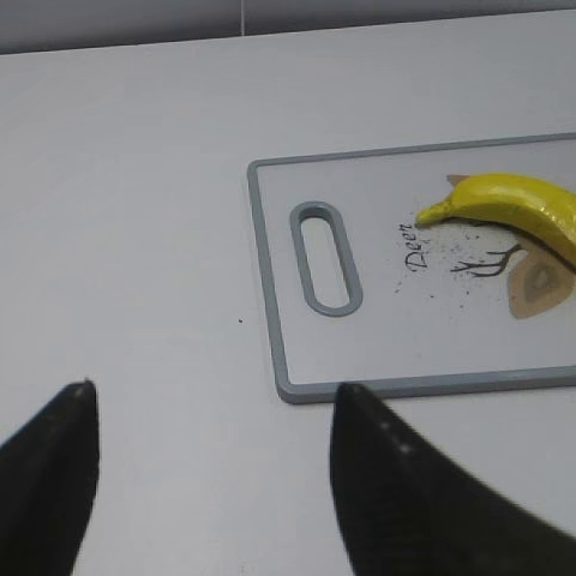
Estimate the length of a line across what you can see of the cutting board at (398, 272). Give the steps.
Real size ≈ 20.6 cm
Endpoints: (262, 284), (558, 260)
Size in the image = √((558 - 262)² + (284 - 260)²) = 297 px
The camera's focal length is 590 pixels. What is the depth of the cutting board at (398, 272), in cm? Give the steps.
Distance = focal length · real size / size in the image = 590 · 20.6 / 297 = 40.9 cm
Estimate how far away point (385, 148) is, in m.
0.513
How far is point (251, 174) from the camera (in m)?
0.502
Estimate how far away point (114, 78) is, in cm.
62.6
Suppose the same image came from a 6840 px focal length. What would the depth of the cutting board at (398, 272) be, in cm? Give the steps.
Distance = focal length · real size / size in the image = 6840 · 20.6 / 297 = 474.4 cm
